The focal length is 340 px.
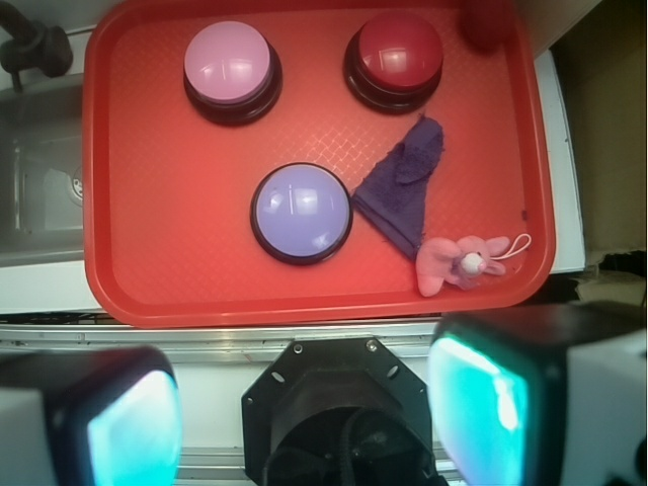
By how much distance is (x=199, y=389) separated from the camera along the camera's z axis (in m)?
0.289

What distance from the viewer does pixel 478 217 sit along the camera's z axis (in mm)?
296

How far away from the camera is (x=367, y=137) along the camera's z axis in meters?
0.299

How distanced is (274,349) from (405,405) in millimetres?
116

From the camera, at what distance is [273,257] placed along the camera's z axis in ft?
0.965

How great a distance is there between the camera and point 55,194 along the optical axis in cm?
29.7

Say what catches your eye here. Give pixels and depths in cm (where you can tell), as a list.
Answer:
- loop cord (518, 247)
- purple rag (402, 186): 28.1 cm
- pink button (230, 69): 26.9 cm

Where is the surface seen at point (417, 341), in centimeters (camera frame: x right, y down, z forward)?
(9.4, 8.0, 28.3)

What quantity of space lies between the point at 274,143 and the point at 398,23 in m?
0.145

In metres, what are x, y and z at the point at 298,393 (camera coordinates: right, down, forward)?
(-0.007, 0.108, 0.247)

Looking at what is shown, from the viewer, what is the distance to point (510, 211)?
0.973ft

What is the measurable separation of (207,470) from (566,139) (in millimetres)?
453

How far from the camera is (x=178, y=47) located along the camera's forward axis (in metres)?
0.302

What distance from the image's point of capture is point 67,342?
0.947ft

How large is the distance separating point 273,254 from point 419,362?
156mm
